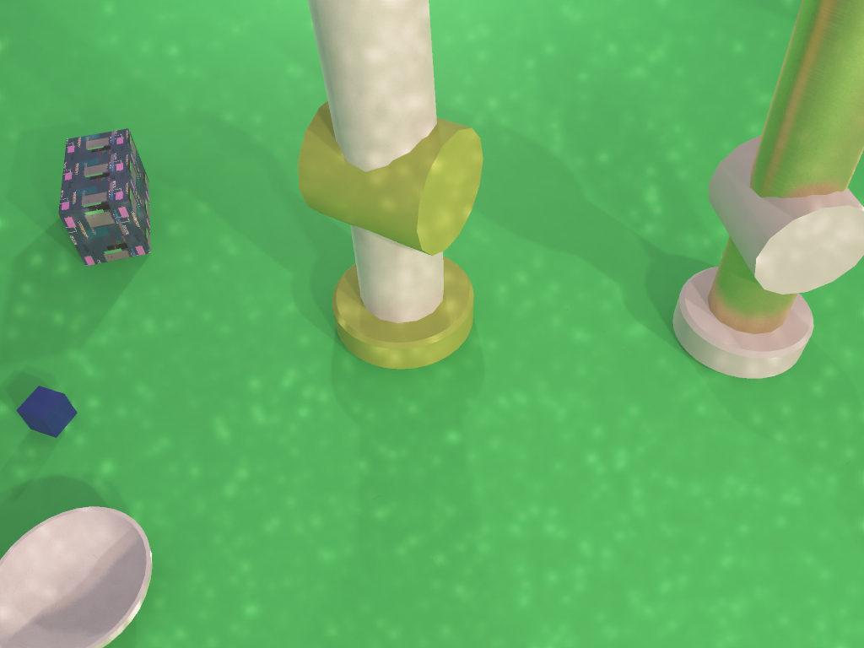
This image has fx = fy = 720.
How far from the camera would you say the bowl seen at (73, 580) is? No need to be exact.
Answer: Estimated at 52 centimeters.
How far from the camera would you say the block seen at (47, 411) is? No need to be exact.
Answer: Estimated at 59 centimeters.
How far from the camera would you say the box seen at (105, 197) is? No need to be exact.
Answer: Estimated at 71 centimeters.
How far from the camera would you say point (345, 281) is? No need to be exact.
Answer: Estimated at 67 centimeters.
